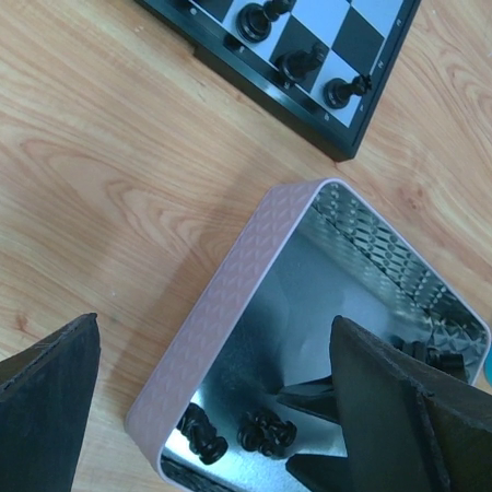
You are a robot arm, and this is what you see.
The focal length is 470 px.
> If you had to point to where the black pawn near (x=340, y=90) is, would you point right or left of centre?
right
> Swinging the camera right or left: which one points it more at the black pawn?
right
